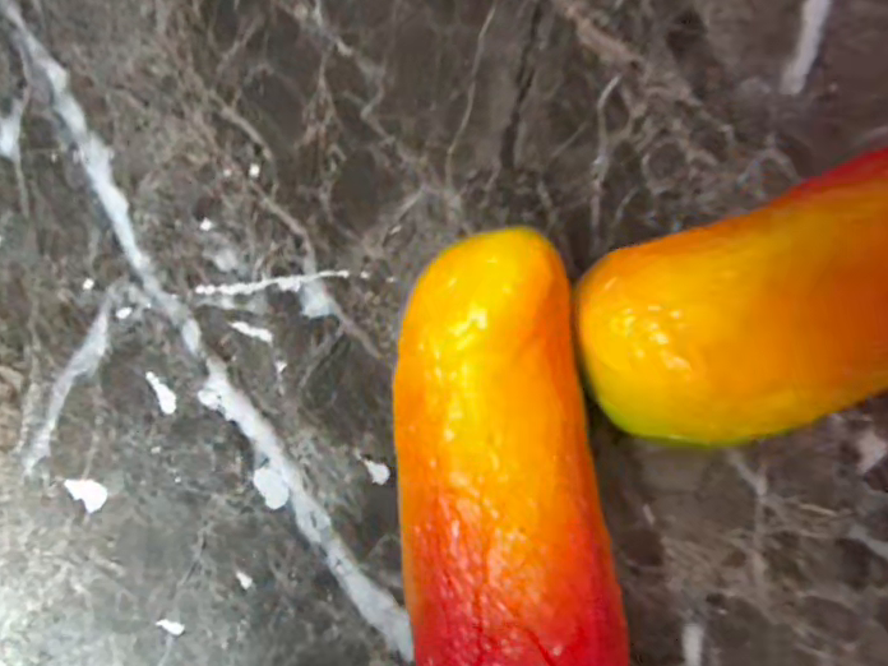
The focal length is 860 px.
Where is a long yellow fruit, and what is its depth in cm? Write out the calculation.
Location: (761, 319)
Edge pixels: (790, 190), (868, 395)
Apparent span = sqrt((868 - 790)^2 + (395 - 190)^2) = 219 px
Actual span: about 3.3 cm
Distance from the camera = focal length * actual span / apparent span = 860 * 3.3 / 219 = 13.0 cm
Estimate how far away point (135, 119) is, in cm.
17.7
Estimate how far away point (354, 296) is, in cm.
17.1
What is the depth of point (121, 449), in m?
0.169
